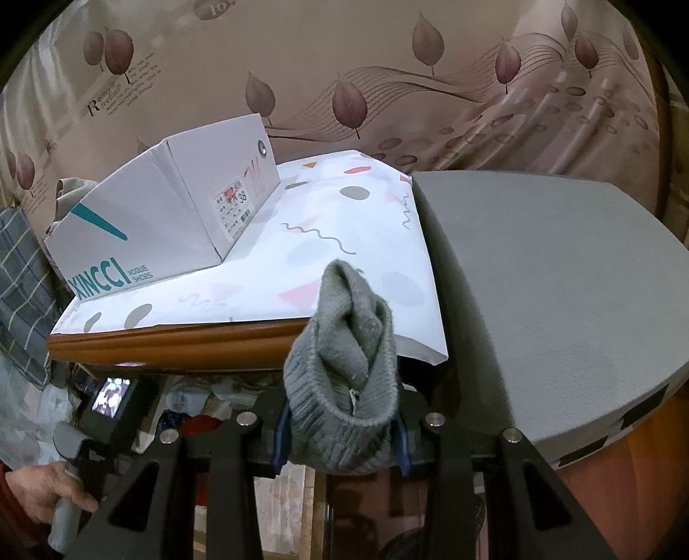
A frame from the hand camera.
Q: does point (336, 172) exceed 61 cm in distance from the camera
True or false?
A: false
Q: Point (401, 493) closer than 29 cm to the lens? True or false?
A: false
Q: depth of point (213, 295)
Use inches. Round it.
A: approximately 7 in
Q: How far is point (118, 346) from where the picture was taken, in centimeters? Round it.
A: approximately 16 cm
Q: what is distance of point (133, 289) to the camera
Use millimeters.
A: approximately 214 mm
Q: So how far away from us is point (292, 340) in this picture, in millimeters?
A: approximately 139 mm
